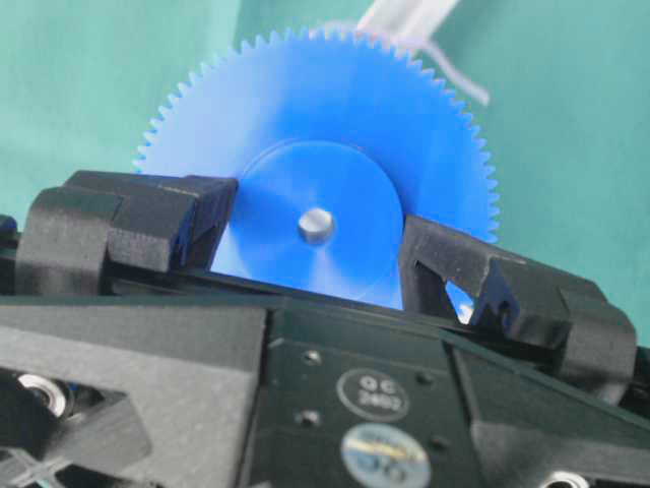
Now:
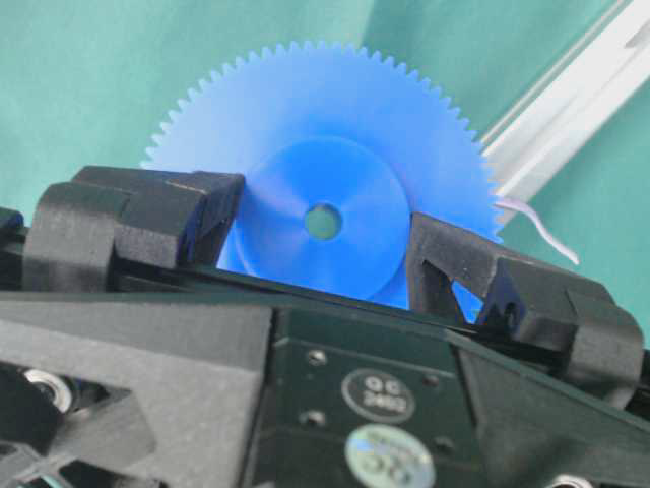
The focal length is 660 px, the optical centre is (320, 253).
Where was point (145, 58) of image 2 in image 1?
out of view
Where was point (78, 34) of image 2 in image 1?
out of view
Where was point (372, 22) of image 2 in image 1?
out of view
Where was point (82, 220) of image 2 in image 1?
moved
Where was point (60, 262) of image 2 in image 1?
moved
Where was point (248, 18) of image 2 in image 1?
out of view
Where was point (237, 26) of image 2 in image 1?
out of view
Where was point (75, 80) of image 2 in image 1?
out of view
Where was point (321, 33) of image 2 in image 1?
out of view
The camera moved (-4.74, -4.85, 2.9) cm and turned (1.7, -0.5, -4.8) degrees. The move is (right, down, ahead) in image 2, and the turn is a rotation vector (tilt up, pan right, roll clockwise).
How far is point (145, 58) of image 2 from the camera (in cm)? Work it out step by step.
Match in image 1: out of view, so can't triangulate
Estimated depth ≈ 27.4 cm
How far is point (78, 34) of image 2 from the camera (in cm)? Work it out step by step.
Match in image 1: out of view, so can't triangulate
Estimated depth ≈ 27.2 cm
